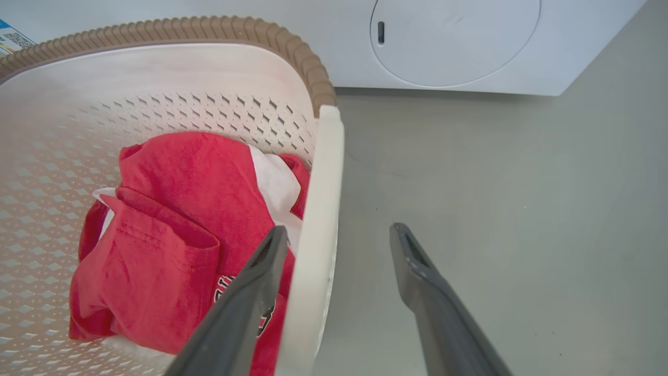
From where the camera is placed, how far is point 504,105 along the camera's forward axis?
0.824 feet

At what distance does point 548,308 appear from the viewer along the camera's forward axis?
20.6cm

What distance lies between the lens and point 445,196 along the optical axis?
245 millimetres

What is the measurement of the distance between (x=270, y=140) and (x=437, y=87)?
148 millimetres

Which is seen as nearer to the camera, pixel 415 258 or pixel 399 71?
pixel 415 258

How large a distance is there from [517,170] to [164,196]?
0.31 meters

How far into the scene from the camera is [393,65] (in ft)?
0.66

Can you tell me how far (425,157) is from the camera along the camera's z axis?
10.10 inches

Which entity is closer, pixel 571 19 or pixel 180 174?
pixel 571 19

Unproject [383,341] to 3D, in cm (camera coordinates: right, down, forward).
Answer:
(4.3, 13.5, 22.5)

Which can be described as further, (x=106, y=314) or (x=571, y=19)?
(x=106, y=314)

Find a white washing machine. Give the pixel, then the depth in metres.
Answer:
(454, 42), 0.171 metres

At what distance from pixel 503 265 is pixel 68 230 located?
402 millimetres

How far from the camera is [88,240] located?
22.8cm

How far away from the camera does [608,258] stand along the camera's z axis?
0.20 meters

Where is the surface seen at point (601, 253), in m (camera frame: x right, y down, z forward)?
(0.225, 0.055, 0.207)

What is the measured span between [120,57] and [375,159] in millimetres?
213

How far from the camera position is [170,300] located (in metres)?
0.17
